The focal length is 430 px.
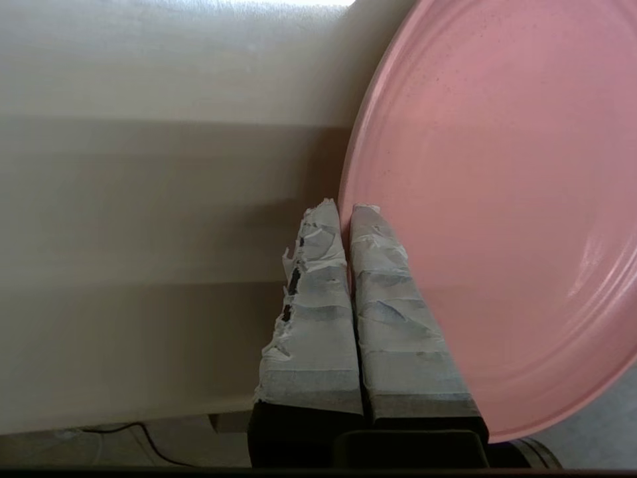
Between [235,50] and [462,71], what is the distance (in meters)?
0.082

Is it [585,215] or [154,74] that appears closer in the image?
[154,74]

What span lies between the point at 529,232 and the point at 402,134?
84 mm

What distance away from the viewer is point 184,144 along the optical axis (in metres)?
0.154

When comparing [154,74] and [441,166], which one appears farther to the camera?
[441,166]

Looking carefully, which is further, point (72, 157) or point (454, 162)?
point (454, 162)

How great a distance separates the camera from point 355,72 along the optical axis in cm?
16.1

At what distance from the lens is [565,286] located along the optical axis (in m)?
0.215

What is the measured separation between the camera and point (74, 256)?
0.514 feet

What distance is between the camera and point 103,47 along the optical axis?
13.7 cm

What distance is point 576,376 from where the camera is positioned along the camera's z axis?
213mm

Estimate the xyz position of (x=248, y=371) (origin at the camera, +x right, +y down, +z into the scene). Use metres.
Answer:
(-0.032, 0.060, 0.195)

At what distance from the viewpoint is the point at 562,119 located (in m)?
0.184

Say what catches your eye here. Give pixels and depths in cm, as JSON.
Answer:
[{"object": "plate", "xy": [533, 200], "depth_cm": 19.4}]

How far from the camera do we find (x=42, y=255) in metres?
0.153

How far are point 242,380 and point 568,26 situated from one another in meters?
0.198

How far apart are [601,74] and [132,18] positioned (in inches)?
7.16

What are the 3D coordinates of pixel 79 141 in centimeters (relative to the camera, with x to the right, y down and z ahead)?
(-8.1, -3.3, 14.4)
